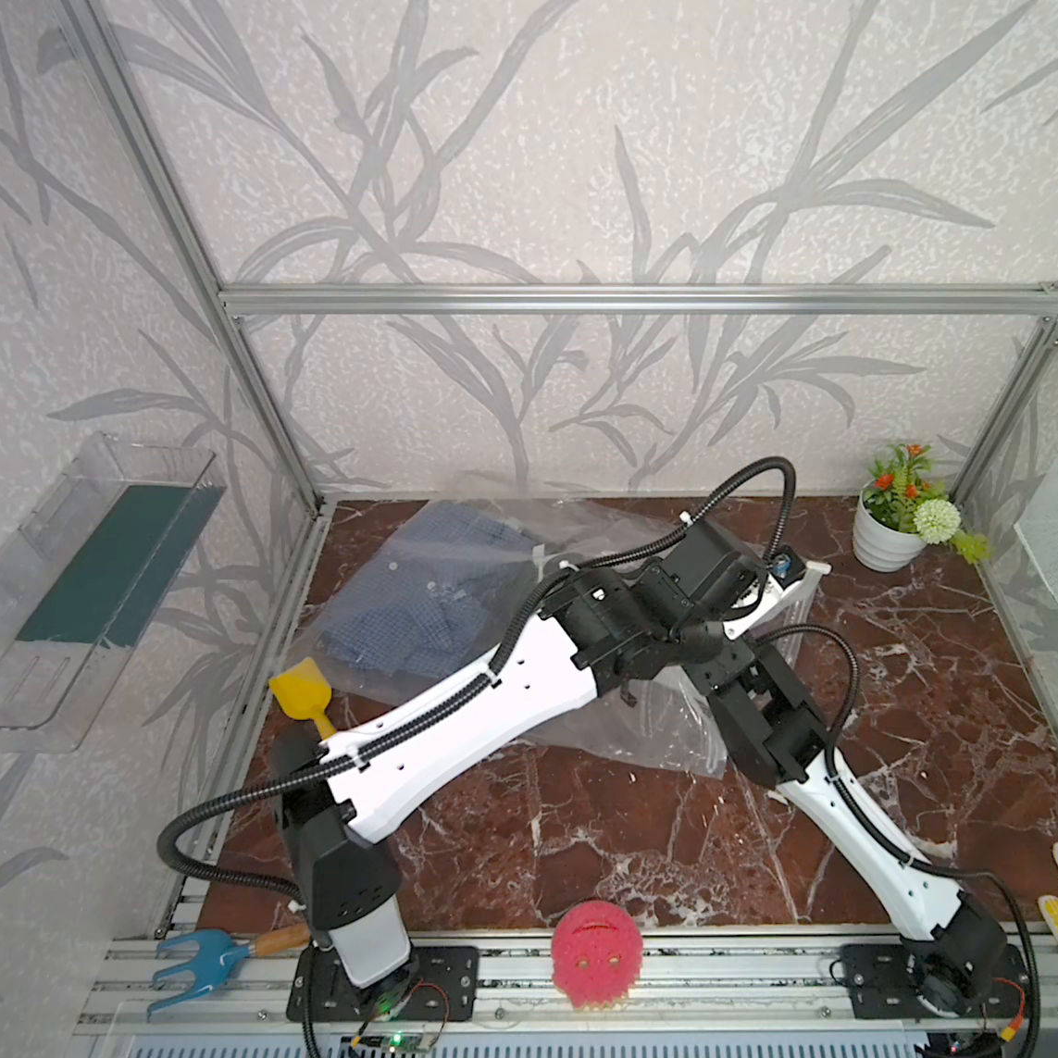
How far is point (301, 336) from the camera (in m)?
1.018
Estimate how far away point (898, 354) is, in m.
1.059
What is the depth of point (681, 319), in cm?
101.4
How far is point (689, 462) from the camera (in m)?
1.220
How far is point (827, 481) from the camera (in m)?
1.265
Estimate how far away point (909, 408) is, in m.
1.138
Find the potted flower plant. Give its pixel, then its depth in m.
(902, 510), 1.026 m
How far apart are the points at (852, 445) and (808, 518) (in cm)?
15.0
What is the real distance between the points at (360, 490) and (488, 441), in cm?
27.8
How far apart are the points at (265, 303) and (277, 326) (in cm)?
5.7
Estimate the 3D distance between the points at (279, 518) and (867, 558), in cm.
100.2
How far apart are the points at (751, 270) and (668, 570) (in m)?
0.614
